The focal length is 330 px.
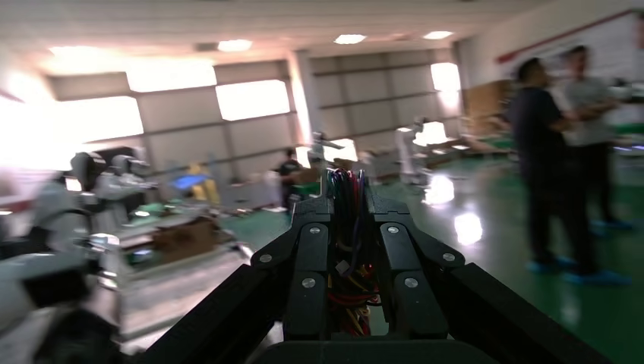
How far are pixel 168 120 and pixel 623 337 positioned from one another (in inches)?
204.51

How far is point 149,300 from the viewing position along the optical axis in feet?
3.781

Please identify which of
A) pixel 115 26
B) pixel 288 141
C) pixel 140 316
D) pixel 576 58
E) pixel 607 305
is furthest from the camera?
pixel 288 141

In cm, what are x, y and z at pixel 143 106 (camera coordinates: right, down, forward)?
(-257.3, -112.3, 465.3)

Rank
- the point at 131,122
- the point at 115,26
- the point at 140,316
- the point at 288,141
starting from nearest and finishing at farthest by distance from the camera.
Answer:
the point at 140,316 → the point at 115,26 → the point at 131,122 → the point at 288,141

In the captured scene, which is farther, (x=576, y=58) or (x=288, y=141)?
(x=288, y=141)

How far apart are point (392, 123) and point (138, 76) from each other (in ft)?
13.666

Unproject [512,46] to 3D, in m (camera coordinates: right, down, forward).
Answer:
(3.000, -2.236, 5.267)

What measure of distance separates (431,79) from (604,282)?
5.032m

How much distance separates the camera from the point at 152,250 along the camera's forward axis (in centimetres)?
153.2

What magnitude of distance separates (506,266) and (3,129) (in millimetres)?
4529

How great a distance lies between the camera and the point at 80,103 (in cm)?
434.9

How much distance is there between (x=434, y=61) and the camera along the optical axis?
20.714 feet

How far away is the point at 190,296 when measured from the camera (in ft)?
3.681

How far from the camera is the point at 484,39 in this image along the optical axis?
568.9cm

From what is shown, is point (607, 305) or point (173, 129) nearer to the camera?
point (607, 305)

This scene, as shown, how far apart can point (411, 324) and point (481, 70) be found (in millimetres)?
6751

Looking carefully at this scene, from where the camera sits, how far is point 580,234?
2023 millimetres

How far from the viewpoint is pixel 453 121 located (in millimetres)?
6519

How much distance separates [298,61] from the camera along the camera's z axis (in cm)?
519.0

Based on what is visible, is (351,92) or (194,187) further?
(351,92)

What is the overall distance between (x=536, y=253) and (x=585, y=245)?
0.319m

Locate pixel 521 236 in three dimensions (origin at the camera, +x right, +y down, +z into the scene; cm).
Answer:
(176.0, 45.3, 295.2)
